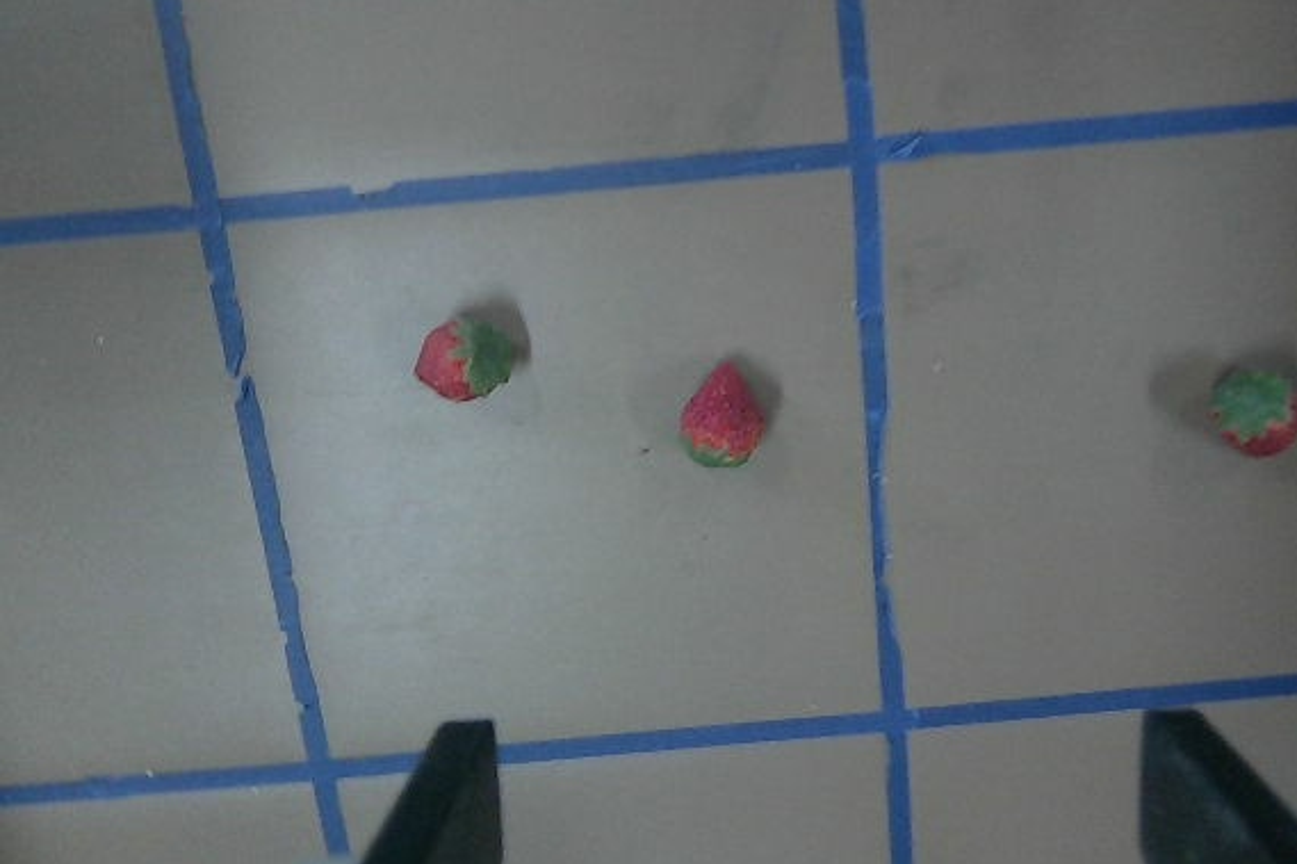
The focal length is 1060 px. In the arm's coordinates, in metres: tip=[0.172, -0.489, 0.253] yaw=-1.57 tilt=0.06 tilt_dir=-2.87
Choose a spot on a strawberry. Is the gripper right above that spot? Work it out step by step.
Strawberry: pixel (721, 425)
Going straight down, the gripper lands at: (759, 403)
Gap right in the picture: about -0.015 m
Gap up in the picture: about -0.004 m
Picture right, in the arm's axes = (cos(yaw), sin(yaw)) = (cos(-1.57), sin(-1.57)) = (0.001, -1.000)
Picture up, in the arm's axes = (-sin(yaw), cos(yaw)) = (1.000, 0.001)
Move = gap right * picture right + gap up * picture up = -0.015 * (0.001, -1.000) + (-0.004) * (1.000, 0.001) = (-0.004, 0.015) m
New position = tip + move = (0.172, -0.489) + (-0.004, 0.015) = (0.168, -0.474) m
Distance to move = sqrt((-0.004)^2 + 0.015^2) = 0.016 m
Lined up (within 0.02 m)? 0.016 < 0.02, so yes
